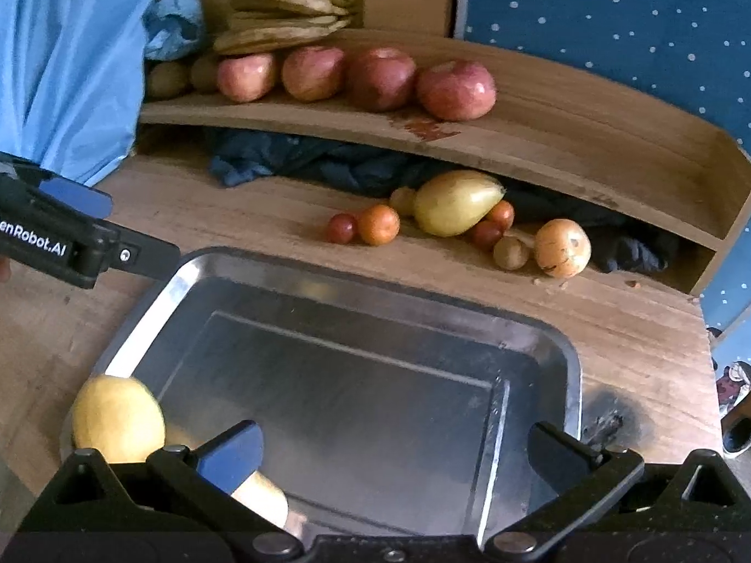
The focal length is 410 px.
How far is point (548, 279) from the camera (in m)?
0.301
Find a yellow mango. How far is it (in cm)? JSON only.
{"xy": [116, 419], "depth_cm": 16.3}
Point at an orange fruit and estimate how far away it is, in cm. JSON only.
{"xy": [562, 246], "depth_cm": 27.8}
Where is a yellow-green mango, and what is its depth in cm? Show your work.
Pixel: (456, 203)
Edges: (438, 175), (474, 225)
Size in pixels = √((474 - 438)² + (225 - 175)²) = 62 px
Actual size ≈ 4.7 cm
Depth = focal length × actual size / size in pixels = 410 × 4.7 / 62 = 31.1 cm
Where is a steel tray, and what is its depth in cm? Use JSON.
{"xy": [566, 365], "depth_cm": 23.2}
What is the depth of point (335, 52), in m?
0.324
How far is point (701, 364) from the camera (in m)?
0.250
